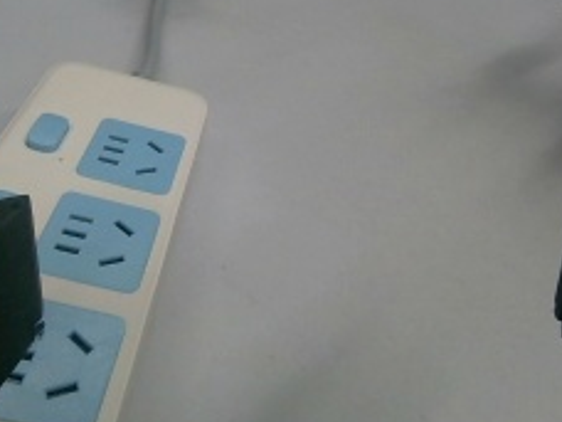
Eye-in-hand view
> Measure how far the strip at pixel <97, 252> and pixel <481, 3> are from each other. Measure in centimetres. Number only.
41.8
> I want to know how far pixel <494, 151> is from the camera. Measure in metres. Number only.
0.316
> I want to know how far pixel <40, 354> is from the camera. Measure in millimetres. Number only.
144
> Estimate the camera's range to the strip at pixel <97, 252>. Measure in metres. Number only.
0.170
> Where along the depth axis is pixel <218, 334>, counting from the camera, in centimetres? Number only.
19.4
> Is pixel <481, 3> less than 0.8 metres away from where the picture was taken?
yes
